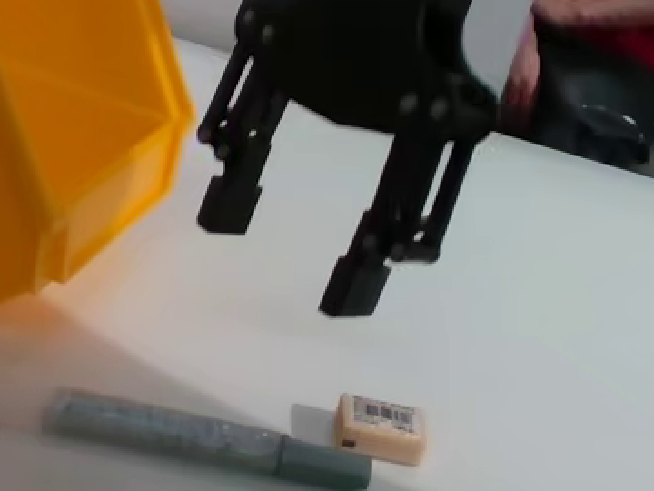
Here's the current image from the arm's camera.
Operator: Distance of the spot at pixel (184,130) from the lens? In centimeters, please.
Robot: 49.4
Operator: Who's closer to the camera, the spot at pixel (66,477) or the spot at pixel (200,335)?
Robot: spot at pixel (66,477)
Operator: How much more remote from the camera is the spot at pixel (545,97) than the glue at (204,439)? In centimeters, please.
Robot: 157.9
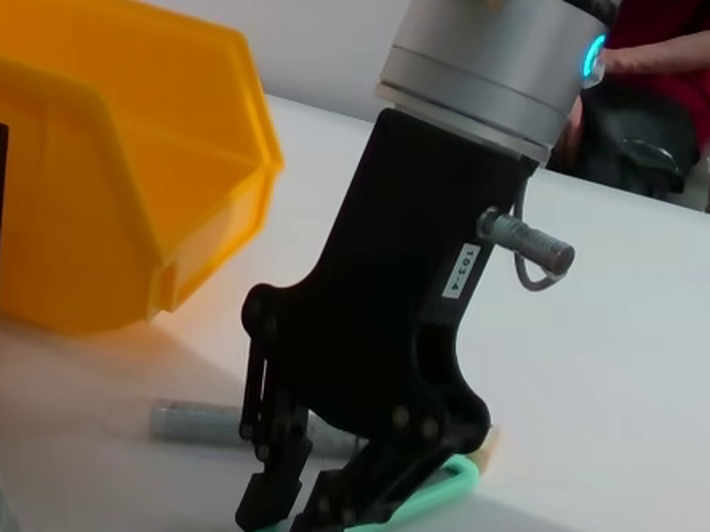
Operator: Distance of the spot at pixel (398,523) from the lens? In centimeters, please.
Robot: 36.2
Operator: Who's closer to the camera, the spot at pixel (555,398) or the spot at pixel (309,107)?
Robot: spot at pixel (555,398)
Operator: How much more remote from the camera is the spot at pixel (618,256) than the spot at pixel (250,90)? In centimeters, please.
Robot: 17.2
